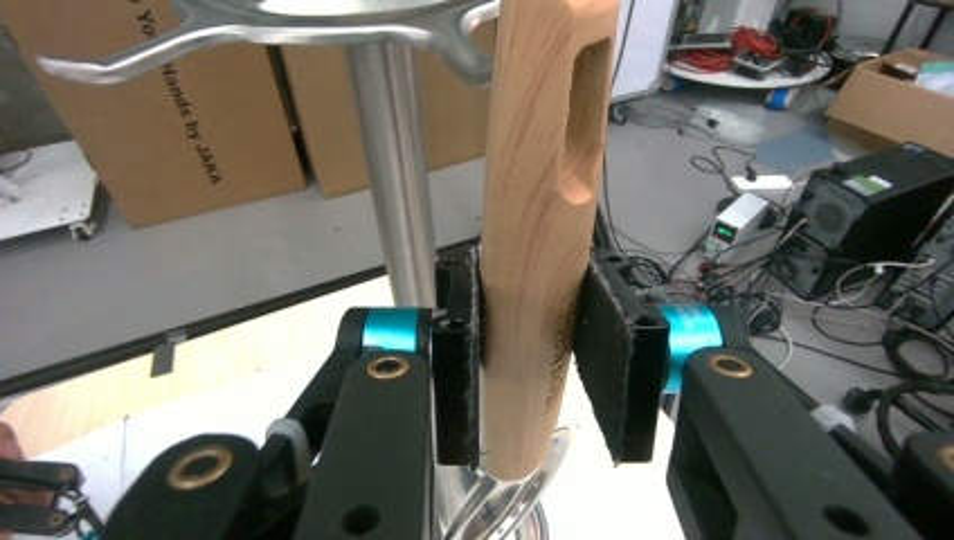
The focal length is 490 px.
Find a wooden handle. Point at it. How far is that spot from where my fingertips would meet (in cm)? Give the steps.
Where the fingertips would meet: pixel (515, 298), depth ≈ 11.2 cm
Wooden handle: pixel (545, 192), depth ≈ 8.6 cm
Forward = object depth - fingertip depth = 8.6 - 11.2 = -2.6 cm
Right of the fingertips ≈ 0.3 cm
Down from the fingertips ≈ -2.0 cm
Distance = √(forward² + right² + down²) = √((-2.6)² + 0.3² + (-2.0)²) = 3.3 cm
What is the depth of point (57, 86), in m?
1.340
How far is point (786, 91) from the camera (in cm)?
226.5
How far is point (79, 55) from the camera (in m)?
1.314
